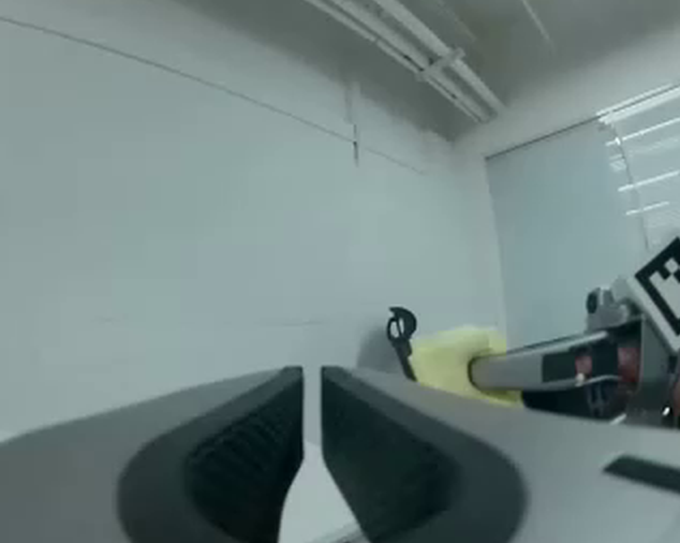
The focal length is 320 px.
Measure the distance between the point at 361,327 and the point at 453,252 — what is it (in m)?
1.23

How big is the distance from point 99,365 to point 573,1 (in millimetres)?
4146

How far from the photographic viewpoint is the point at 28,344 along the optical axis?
772mm

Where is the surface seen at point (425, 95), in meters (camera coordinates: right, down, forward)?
(0.848, -1.648, 2.742)

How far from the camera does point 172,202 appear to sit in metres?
1.14

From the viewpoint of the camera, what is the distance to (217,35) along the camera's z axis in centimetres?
132.9

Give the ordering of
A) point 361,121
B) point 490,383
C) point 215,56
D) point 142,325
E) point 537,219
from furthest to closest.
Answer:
point 537,219, point 361,121, point 215,56, point 142,325, point 490,383

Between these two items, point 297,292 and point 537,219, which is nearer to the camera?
point 297,292

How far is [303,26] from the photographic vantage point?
1775 millimetres

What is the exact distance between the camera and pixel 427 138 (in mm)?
2609

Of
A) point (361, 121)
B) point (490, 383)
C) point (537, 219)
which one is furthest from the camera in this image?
point (537, 219)

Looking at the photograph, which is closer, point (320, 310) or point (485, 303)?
point (320, 310)

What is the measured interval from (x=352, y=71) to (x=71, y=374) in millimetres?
2362

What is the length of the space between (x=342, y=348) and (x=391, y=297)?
0.48 metres

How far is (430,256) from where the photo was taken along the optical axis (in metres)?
2.32

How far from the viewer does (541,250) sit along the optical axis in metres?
2.33

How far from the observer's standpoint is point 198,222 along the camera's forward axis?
1.21 metres

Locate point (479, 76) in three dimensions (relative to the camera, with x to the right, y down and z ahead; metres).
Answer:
(1.401, -1.844, 2.660)

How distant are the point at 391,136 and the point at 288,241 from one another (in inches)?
50.71

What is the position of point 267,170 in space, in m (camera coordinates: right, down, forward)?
(-0.349, -0.477, 1.461)

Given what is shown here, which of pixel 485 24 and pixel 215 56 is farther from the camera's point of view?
pixel 485 24

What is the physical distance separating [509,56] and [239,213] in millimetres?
2904

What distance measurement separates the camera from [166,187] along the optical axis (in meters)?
1.13
